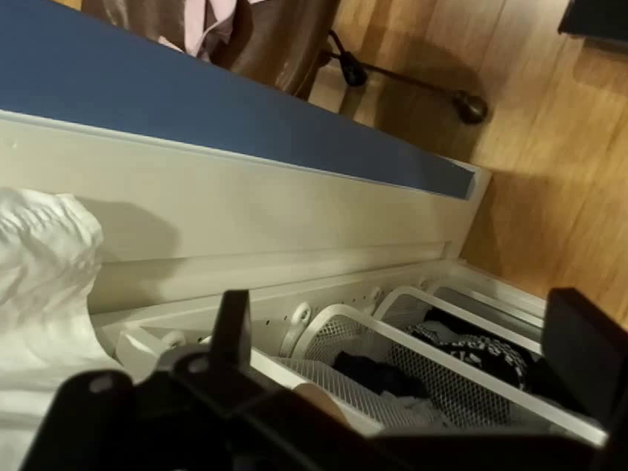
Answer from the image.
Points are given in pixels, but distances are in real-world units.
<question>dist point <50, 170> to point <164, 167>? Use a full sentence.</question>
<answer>Measured in 3D, the distance from point <50, 170> to point <164, 167> is 3.2 inches.</answer>
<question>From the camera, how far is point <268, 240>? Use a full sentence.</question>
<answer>The distance from the camera to point <268, 240> comes out to 19.8 inches.</answer>
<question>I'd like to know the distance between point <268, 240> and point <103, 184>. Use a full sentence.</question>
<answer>The straight-line distance between point <268, 240> and point <103, 184> is 7.8 inches.</answer>
